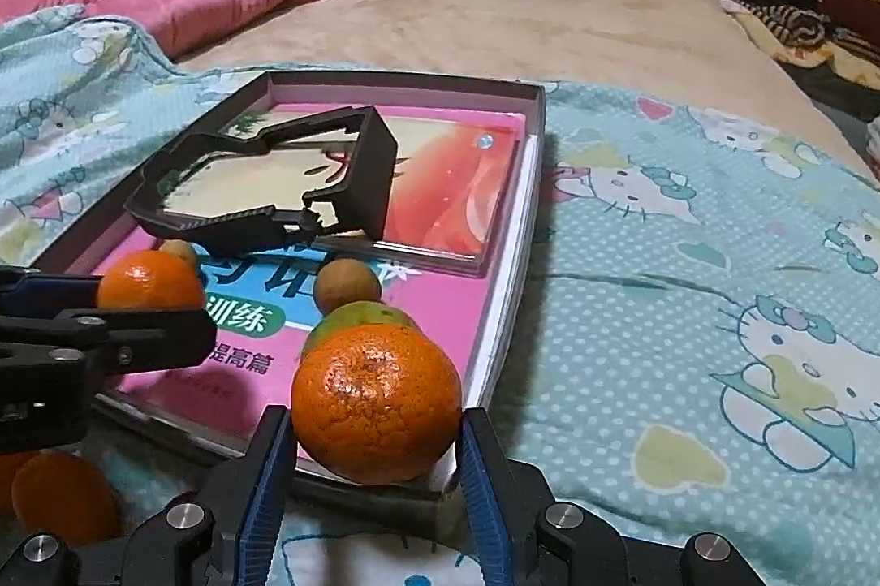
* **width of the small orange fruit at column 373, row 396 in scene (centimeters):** 3.8
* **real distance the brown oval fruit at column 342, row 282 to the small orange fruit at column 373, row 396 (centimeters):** 9.6
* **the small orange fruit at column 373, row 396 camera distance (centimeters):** 10.7
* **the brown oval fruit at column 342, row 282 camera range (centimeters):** 19.8
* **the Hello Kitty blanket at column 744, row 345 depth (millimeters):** 173
